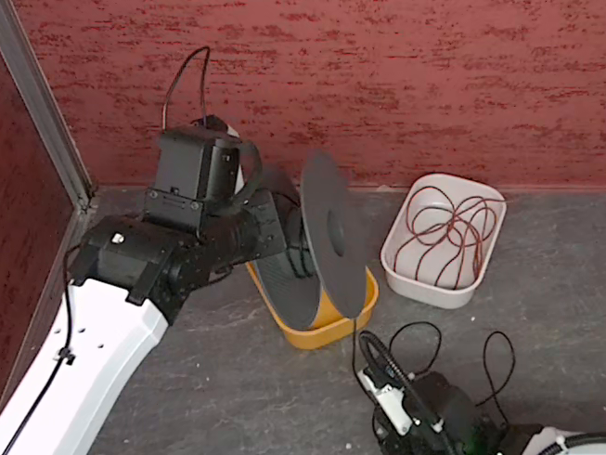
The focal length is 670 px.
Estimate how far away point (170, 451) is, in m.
0.929
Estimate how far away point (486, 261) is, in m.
1.062
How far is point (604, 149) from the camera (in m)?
1.190
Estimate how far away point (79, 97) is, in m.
1.126
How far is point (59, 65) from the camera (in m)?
1.072
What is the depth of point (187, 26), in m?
1.013
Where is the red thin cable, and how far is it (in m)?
(449, 231), 1.175 m
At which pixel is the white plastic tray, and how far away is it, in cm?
(444, 228), 117.9 cm
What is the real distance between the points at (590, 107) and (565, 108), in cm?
4.1
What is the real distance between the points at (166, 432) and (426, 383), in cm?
42.9
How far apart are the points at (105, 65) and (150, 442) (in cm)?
58.9
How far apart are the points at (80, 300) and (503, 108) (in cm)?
81.7
